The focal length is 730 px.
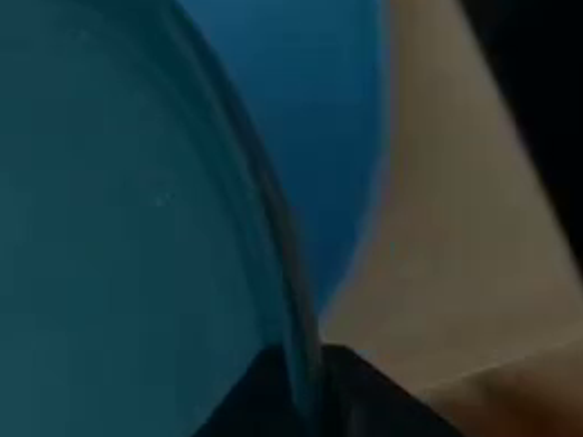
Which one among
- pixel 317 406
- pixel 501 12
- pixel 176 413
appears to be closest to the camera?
pixel 317 406

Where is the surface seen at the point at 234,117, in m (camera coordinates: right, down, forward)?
(-0.008, -0.014, 0.105)

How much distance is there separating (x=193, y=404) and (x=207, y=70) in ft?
0.180

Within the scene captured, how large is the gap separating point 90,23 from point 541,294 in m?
0.150

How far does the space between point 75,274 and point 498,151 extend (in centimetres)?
13.4

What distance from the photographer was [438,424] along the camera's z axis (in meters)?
0.077

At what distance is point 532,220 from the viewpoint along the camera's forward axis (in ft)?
0.705

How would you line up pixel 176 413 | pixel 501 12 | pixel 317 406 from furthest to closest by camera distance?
1. pixel 501 12
2. pixel 176 413
3. pixel 317 406

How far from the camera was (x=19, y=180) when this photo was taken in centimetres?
14.0

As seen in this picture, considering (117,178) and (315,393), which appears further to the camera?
(117,178)

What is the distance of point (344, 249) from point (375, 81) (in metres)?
0.050

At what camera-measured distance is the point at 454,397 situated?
0.230 metres

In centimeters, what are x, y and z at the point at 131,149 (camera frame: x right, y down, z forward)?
(-2.8, -1.2, 12.8)

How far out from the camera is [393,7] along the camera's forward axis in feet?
0.729

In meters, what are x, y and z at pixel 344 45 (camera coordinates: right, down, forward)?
(0.015, -0.051, 0.218)

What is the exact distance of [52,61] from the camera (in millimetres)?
135

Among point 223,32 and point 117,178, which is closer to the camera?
point 117,178

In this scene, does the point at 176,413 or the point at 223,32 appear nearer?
the point at 176,413

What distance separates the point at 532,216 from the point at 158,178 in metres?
0.129

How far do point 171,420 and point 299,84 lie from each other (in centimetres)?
12.6

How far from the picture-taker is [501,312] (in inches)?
8.68

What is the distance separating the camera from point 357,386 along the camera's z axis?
88 mm

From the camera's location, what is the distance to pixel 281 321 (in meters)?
0.100
